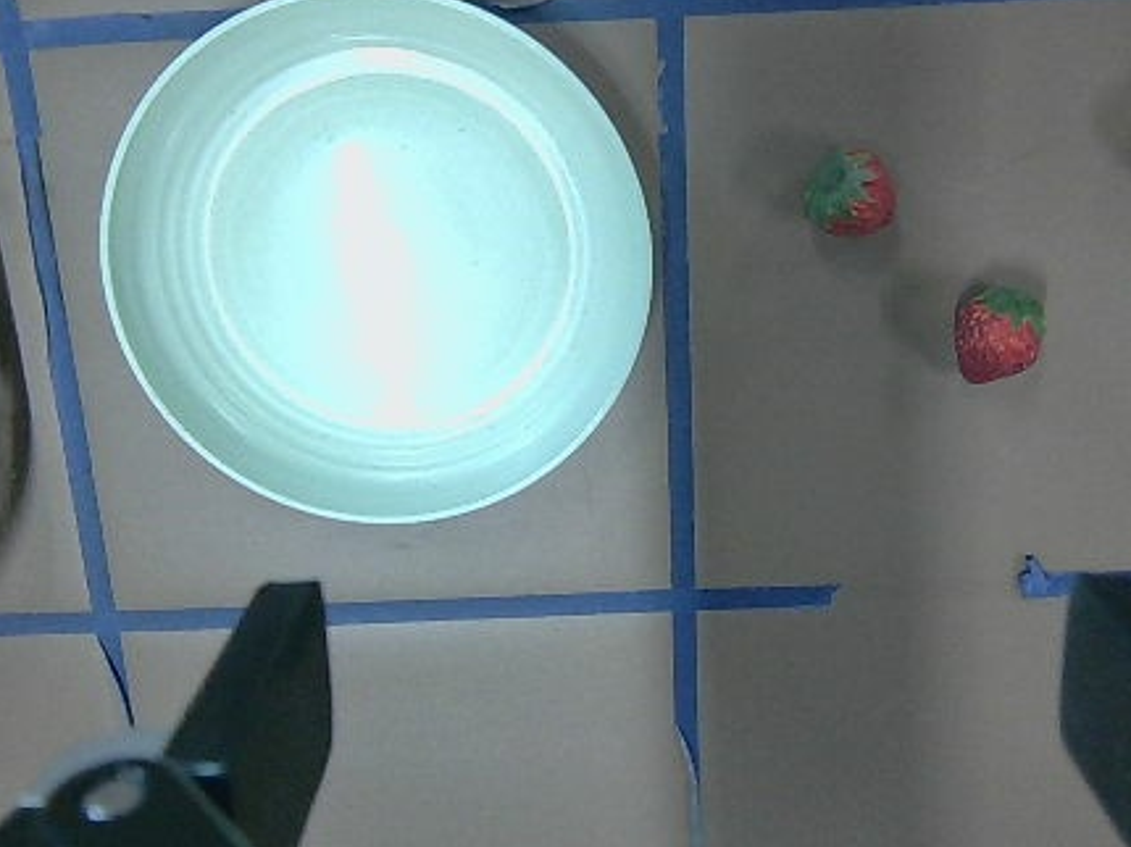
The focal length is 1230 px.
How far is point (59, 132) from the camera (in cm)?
45.3
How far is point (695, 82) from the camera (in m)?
0.447
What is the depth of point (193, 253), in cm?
45.4
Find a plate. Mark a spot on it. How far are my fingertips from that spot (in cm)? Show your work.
Where the fingertips would meet: pixel (692, 614), depth ≈ 15.9 cm
Plate: pixel (377, 253), depth ≈ 45.8 cm
Ahead = object depth - fingertip depth = 45.8 - 15.9 = 29.9 cm
Right of the fingertips ≈ -9.6 cm
Down from the fingertips ≈ -6.1 cm
Straight-line distance = sqrt(ahead^2 + right^2 + down^2) = sqrt(29.9^2 + (-9.6)^2 + (-6.1)^2) = 32.0 cm
